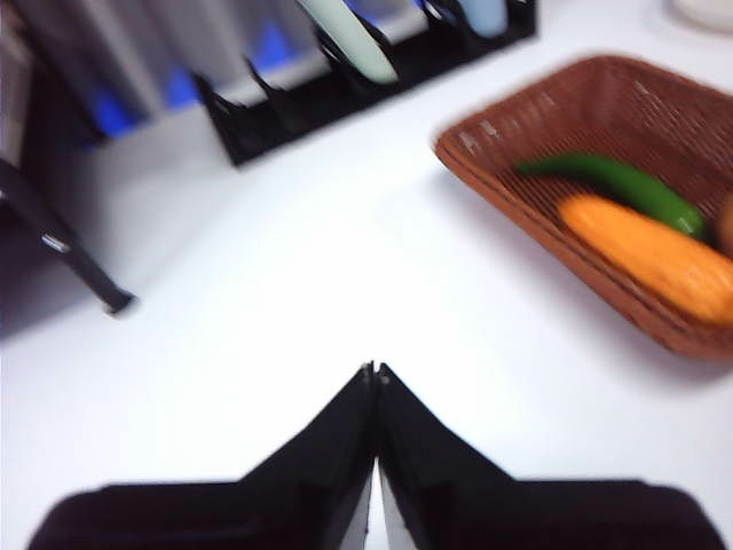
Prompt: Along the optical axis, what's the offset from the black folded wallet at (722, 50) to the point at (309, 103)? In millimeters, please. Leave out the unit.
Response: black folded wallet not found

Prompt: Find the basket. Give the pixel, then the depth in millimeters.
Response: (597, 104), 474mm

